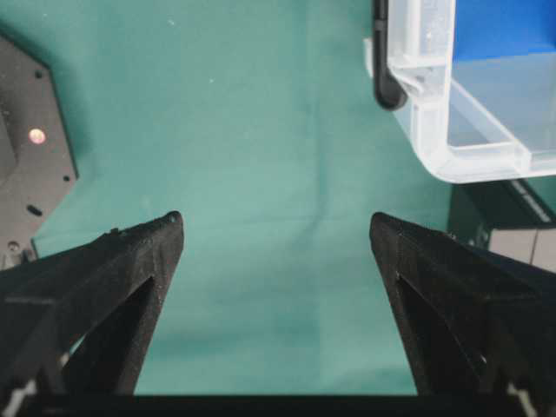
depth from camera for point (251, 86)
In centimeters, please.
40.4
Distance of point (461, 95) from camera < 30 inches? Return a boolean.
true
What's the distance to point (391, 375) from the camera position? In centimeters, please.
55.6
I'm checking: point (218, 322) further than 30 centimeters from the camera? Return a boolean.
true
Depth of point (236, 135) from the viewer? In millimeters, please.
424
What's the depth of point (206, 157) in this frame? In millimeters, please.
432
